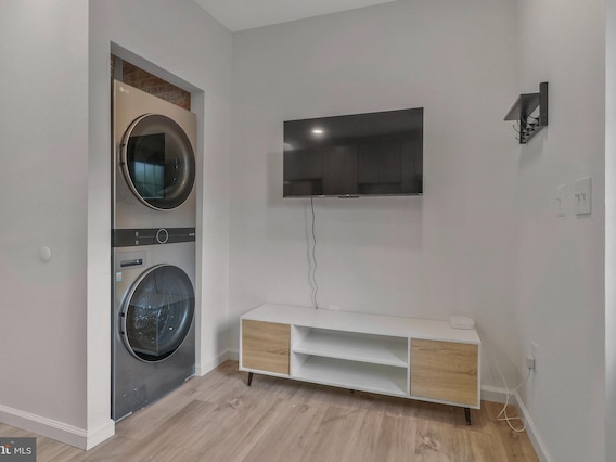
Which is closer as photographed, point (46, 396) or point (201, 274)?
point (46, 396)

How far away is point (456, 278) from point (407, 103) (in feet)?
4.23

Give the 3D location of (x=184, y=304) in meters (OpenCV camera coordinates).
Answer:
(-0.91, 0.54, 2.47)

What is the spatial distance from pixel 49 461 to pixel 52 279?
2.94 feet

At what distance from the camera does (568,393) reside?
133 cm

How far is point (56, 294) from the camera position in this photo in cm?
181

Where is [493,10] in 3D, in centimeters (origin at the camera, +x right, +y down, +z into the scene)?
(124, -147, 222)

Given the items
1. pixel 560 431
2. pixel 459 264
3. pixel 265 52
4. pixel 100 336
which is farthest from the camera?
pixel 265 52

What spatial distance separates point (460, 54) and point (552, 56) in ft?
2.84

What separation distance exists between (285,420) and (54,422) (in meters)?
1.27

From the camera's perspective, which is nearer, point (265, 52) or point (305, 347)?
point (305, 347)

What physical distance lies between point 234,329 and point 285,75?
7.21ft

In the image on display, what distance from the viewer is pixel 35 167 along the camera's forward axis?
1879mm

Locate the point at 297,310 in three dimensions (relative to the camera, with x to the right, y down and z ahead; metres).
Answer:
(-0.08, 0.61, 2.56)

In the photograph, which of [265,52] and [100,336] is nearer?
[100,336]

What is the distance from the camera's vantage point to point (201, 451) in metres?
1.73

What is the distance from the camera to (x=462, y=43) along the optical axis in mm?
2279

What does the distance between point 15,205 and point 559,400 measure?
2.96 metres

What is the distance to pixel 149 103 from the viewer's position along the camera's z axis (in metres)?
2.09

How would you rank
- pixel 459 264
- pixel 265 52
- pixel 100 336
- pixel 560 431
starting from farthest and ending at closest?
pixel 265 52 > pixel 459 264 > pixel 100 336 > pixel 560 431

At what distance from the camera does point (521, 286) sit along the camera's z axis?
2.06 m

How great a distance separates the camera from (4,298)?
198cm

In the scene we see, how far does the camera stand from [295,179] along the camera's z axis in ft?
8.11
